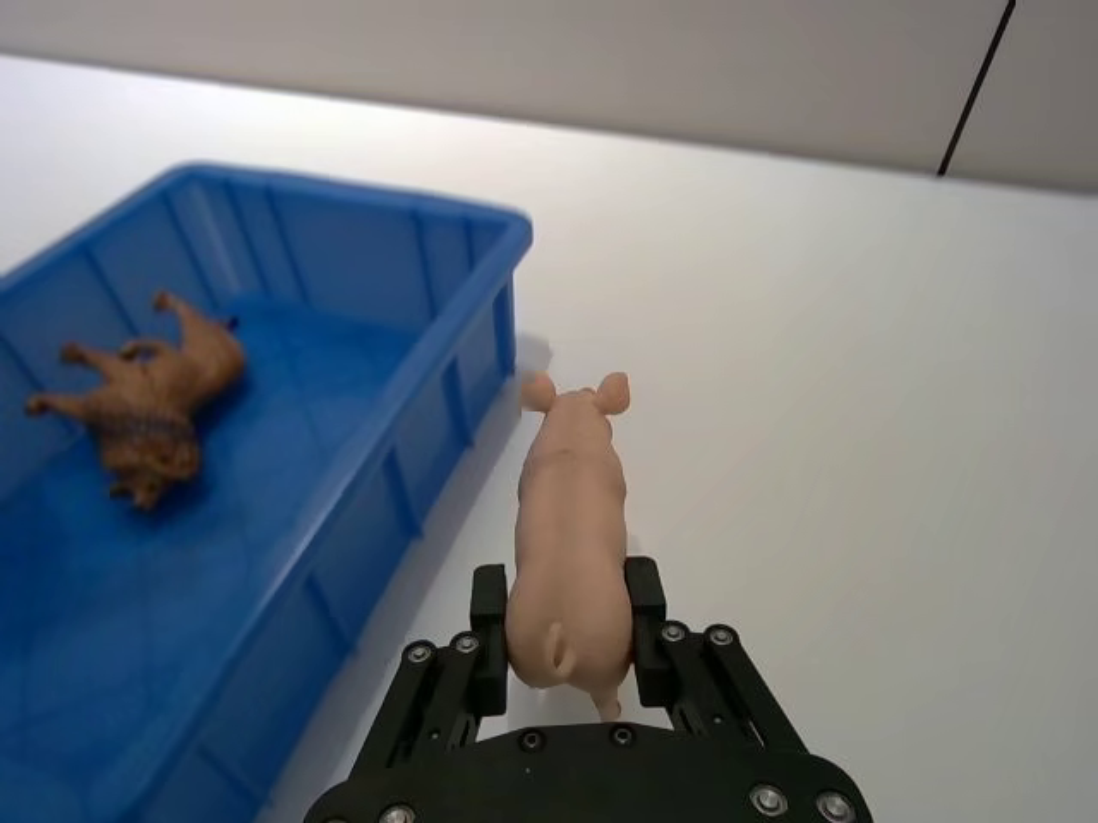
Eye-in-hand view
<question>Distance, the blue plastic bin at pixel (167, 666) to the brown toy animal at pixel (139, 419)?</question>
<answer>91 millimeters.</answer>
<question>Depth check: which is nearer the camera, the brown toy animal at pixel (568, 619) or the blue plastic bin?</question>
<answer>The brown toy animal.</answer>
